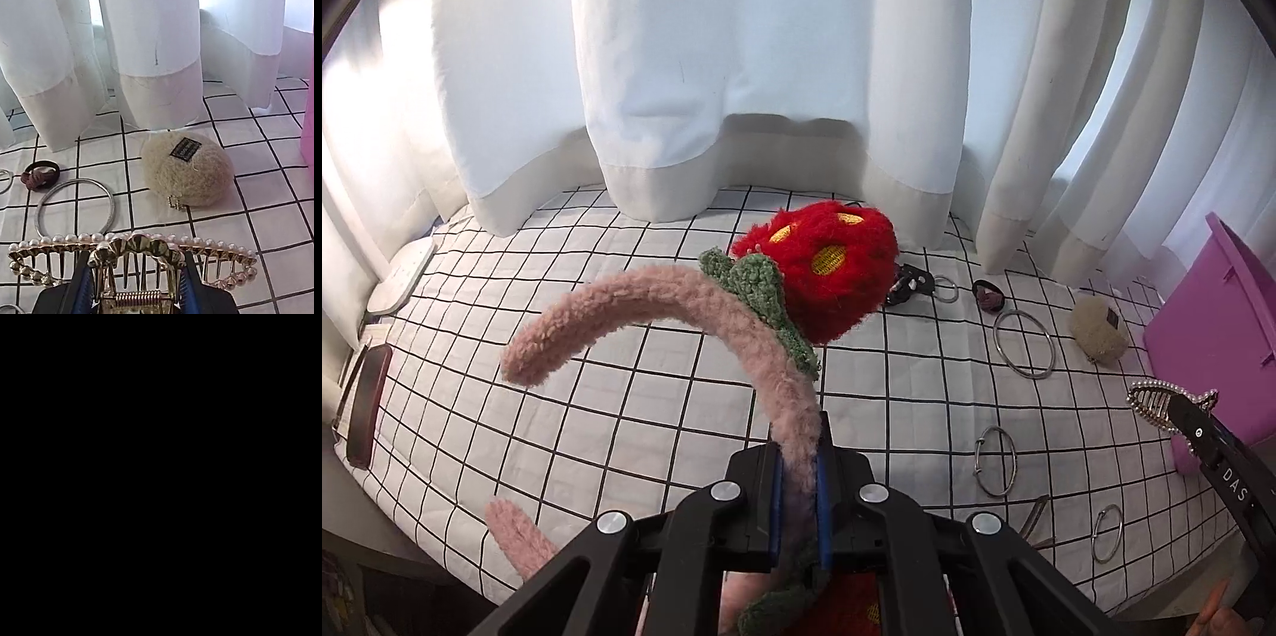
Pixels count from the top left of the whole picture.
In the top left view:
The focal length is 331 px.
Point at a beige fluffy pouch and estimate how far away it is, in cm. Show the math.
Location: (187, 170)
Endpoints: (142, 171), (233, 168)
Size in pixels = √((233 − 142)² + (171 − 168)²) = 91 px
Physical size ≈ 7.1 cm
Distance from the camera = focal length × physical size ÷ size in pixels = 331 × 7.1 ÷ 91 = 25.8 cm
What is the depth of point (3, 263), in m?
0.252
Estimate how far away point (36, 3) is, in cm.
23.1
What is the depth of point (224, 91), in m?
0.356
